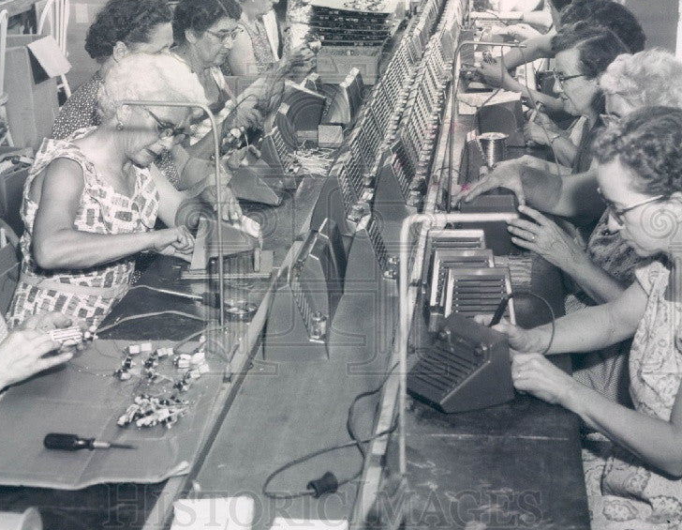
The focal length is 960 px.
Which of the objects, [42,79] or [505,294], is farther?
[42,79]

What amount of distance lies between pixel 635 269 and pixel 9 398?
1667 mm

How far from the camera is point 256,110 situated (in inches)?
154

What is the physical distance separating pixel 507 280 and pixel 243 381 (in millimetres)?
789

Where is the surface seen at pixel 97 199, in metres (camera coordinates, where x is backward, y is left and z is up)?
(-2.65, 0.68, 0.18)

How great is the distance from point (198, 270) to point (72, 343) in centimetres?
60

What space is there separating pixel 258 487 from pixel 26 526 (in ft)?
1.54

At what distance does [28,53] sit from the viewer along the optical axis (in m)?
4.93

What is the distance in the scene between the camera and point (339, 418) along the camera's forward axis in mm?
2184

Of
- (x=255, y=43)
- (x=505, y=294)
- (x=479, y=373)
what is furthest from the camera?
(x=255, y=43)

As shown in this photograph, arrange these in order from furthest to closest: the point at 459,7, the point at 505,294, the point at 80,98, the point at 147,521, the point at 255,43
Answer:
the point at 459,7 → the point at 255,43 → the point at 80,98 → the point at 505,294 → the point at 147,521

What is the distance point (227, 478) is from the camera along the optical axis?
1987 millimetres

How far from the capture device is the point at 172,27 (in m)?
3.79

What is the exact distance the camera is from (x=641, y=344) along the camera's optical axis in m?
2.26

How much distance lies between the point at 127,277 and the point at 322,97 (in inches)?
53.6

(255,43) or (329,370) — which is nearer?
(329,370)

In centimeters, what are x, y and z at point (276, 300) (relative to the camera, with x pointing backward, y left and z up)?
(-250, 17, -9)

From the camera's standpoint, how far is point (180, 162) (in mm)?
3545

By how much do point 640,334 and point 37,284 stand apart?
5.32 feet

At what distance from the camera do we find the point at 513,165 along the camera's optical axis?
135 inches

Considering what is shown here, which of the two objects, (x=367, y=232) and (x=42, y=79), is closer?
(x=367, y=232)

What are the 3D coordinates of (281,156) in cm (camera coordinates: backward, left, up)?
(-357, 22, 41)

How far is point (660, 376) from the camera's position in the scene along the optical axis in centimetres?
217
